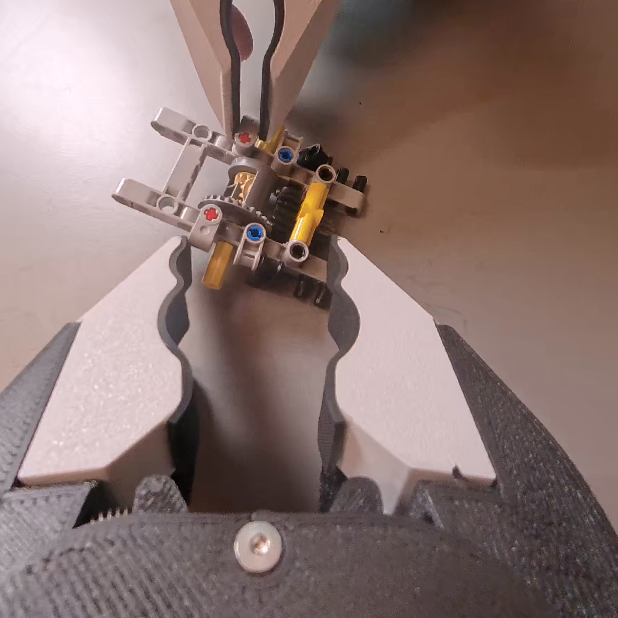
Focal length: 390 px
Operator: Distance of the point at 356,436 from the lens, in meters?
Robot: 0.07 m.
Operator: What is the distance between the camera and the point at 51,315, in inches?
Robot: 6 in.
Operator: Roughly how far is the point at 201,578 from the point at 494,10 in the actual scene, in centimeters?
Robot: 24 cm.
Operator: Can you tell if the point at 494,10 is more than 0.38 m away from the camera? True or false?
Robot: False.
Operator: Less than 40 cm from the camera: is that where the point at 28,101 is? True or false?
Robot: True.
